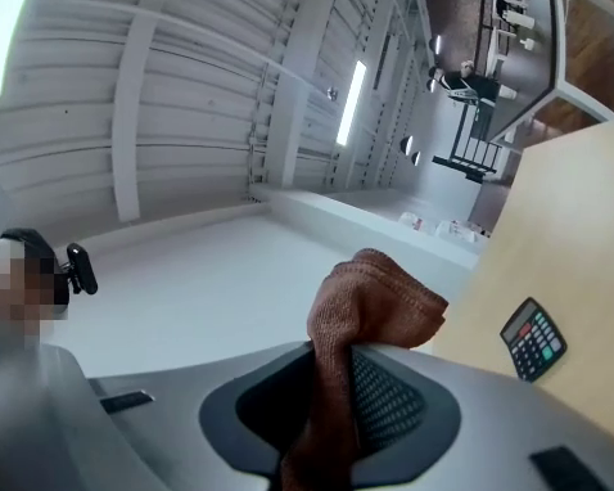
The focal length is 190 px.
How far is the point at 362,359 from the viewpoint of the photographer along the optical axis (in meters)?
0.09

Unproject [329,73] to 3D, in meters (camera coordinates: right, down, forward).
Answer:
(0.249, -2.482, 2.213)

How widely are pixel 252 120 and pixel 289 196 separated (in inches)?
36.62

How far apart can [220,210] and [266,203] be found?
0.53 m

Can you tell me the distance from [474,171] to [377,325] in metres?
4.71

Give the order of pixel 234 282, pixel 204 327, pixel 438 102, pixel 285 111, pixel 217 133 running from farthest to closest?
pixel 438 102, pixel 285 111, pixel 217 133, pixel 234 282, pixel 204 327

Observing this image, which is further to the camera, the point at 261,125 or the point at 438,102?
the point at 438,102

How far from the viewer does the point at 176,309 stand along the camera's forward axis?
2.594ft

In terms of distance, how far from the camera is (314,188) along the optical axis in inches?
127.96

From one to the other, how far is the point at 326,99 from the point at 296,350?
3279mm

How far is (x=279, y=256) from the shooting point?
1.35 m

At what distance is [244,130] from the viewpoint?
71.49 inches

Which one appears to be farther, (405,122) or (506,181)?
(405,122)

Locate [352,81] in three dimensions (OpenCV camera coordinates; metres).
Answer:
(0.523, -2.109, 1.967)

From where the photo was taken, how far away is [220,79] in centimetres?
134.7

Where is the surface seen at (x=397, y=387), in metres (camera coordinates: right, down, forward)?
(0.034, 0.057, 0.061)

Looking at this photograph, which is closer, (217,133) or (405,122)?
(217,133)

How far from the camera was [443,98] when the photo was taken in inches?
137.46

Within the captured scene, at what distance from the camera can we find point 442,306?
99 mm

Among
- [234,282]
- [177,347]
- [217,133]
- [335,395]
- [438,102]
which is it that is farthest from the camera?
[438,102]

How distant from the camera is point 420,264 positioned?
130.9cm

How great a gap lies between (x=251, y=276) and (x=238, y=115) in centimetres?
161.9

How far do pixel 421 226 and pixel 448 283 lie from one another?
88.0 cm
